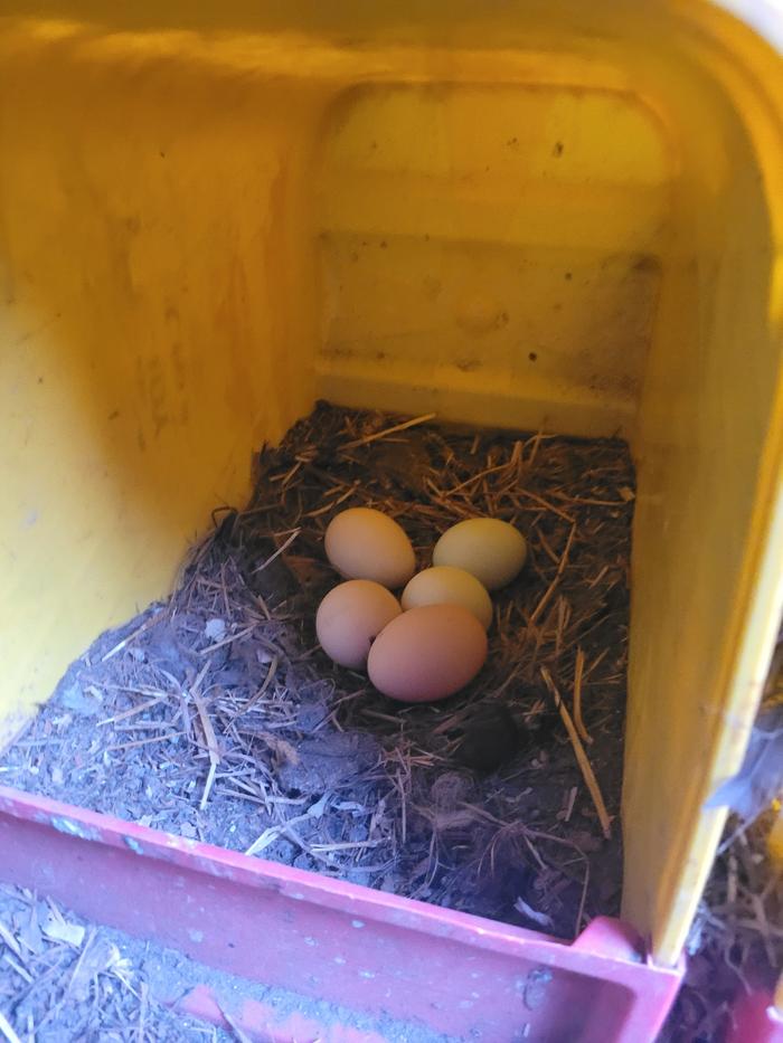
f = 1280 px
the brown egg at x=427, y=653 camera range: 605 mm
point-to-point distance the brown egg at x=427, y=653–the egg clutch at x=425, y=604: 44 mm
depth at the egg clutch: 644 mm
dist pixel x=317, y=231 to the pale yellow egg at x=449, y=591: 273 mm
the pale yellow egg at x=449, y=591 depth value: 649 mm
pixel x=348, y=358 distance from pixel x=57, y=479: 281 mm
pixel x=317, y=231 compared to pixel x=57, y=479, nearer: pixel x=57, y=479
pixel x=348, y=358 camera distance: 839 mm
